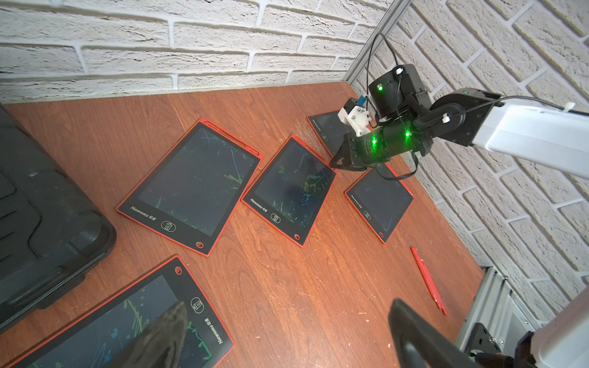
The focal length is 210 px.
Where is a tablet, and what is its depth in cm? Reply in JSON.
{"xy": [182, 202], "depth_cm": 33.4}
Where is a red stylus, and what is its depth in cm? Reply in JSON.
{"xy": [434, 293], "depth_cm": 46.5}
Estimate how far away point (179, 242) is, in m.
0.308
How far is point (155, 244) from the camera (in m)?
0.298
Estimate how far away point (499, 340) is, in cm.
48.5
